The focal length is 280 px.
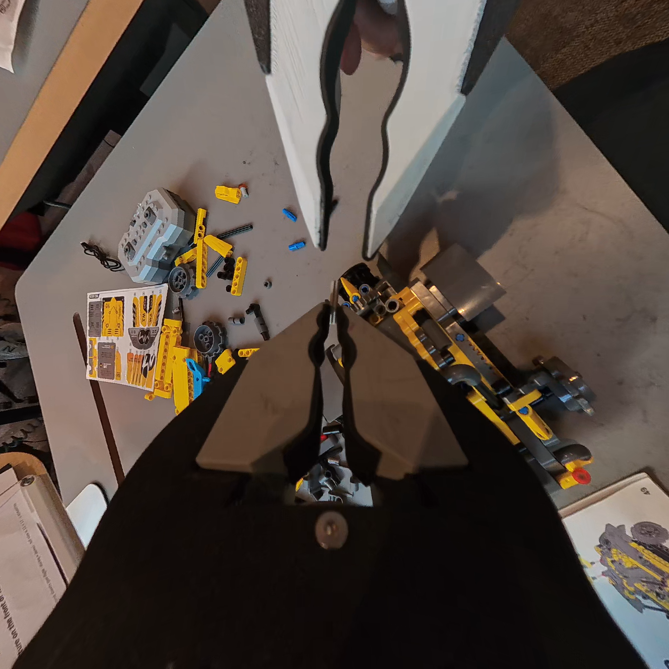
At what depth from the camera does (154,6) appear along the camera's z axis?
1.017 feet

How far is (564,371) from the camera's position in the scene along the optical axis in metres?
0.156

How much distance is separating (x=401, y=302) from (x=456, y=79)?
0.318ft

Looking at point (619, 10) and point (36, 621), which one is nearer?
point (36, 621)

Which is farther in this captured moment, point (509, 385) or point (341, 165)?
point (341, 165)

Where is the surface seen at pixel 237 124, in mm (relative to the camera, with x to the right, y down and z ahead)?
(-104, -225, 301)

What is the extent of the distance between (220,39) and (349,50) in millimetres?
300

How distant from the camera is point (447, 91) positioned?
93mm

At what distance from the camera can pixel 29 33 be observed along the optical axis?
320 millimetres

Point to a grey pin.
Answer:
(333, 302)

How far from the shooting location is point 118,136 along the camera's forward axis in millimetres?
504

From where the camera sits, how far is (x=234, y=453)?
0.067 m

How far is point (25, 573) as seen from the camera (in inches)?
11.42

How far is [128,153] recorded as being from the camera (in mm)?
380

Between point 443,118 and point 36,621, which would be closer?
point 443,118

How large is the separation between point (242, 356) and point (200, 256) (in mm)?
125

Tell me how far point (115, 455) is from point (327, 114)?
483 mm

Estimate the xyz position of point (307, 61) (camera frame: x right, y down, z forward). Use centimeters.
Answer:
(-0.9, -9.3, 9.6)
